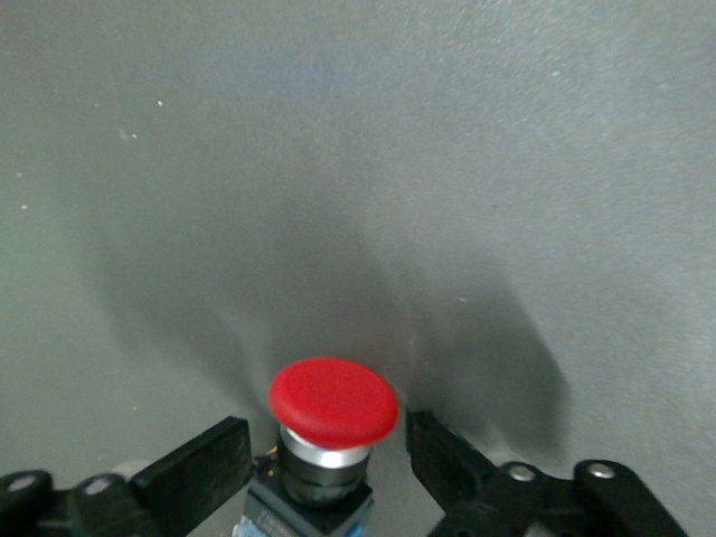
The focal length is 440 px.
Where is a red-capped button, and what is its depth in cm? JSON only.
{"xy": [329, 399], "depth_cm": 12.4}
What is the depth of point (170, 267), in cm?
16.7
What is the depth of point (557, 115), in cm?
11.3
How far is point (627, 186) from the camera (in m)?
0.112
